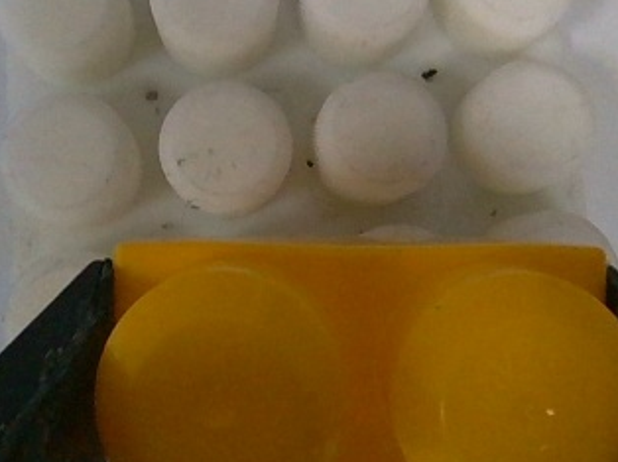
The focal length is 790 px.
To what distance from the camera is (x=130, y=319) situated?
0.270 ft

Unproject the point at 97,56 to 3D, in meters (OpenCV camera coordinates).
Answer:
(-0.044, -0.036, 0.158)

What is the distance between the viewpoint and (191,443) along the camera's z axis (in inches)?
3.14

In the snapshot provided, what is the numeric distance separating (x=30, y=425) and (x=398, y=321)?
43mm

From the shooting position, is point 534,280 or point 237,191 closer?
point 534,280

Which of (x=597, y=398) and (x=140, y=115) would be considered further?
(x=140, y=115)

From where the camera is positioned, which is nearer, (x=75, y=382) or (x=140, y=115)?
(x=75, y=382)

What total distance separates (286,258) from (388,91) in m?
0.075

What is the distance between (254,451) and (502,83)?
0.109 m

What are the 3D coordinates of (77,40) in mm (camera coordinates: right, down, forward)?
(-47, -38, 154)

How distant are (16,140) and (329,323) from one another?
88mm

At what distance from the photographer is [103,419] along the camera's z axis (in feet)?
0.266

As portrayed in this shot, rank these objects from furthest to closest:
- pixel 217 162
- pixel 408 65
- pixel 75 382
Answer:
pixel 408 65 → pixel 217 162 → pixel 75 382

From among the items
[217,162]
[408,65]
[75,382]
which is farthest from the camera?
[408,65]

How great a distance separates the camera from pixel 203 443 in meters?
0.080

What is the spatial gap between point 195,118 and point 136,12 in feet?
0.115

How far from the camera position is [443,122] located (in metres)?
0.162

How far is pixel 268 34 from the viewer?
0.162 metres

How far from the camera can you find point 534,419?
8.0 cm

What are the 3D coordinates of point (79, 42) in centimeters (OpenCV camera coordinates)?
(-4.6, -3.8, 15.4)

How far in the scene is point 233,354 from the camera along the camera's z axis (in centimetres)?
8.0

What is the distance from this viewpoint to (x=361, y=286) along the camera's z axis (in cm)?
9.5
